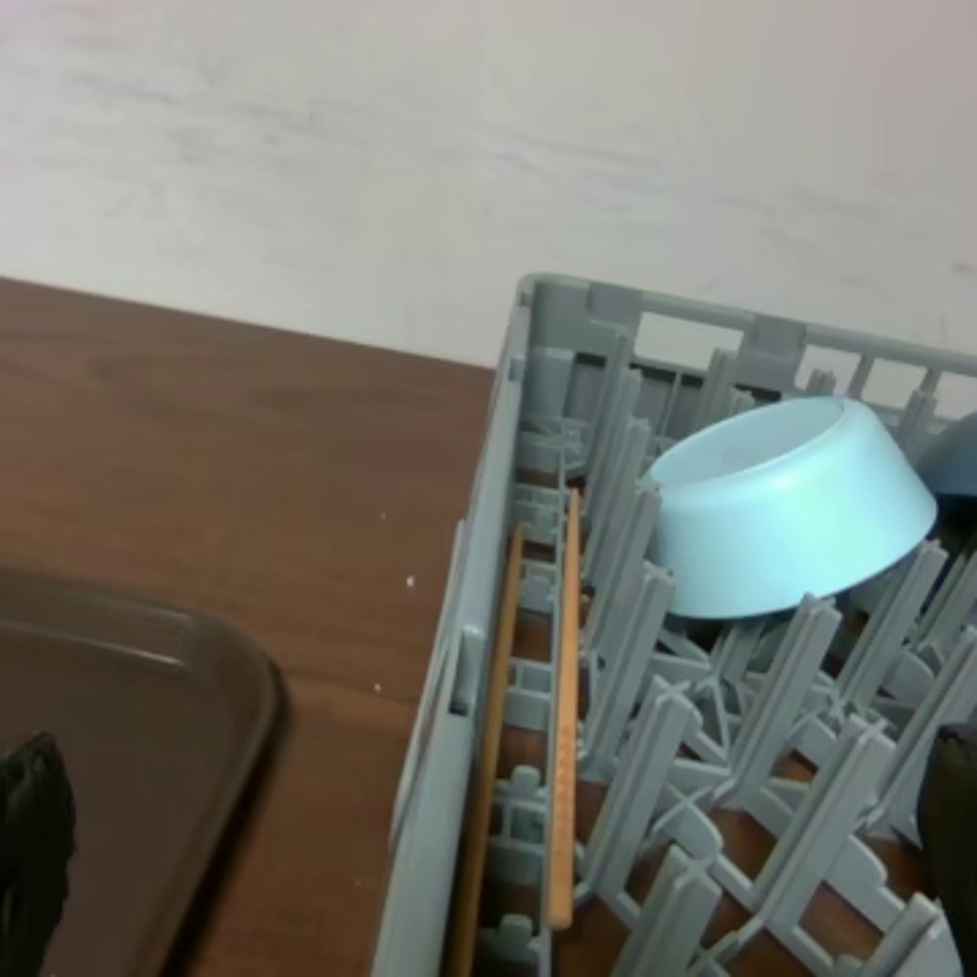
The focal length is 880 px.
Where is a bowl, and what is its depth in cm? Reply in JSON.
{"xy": [799, 503], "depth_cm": 31.3}
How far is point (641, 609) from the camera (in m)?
0.28
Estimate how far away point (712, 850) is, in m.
0.28
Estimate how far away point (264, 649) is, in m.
0.35
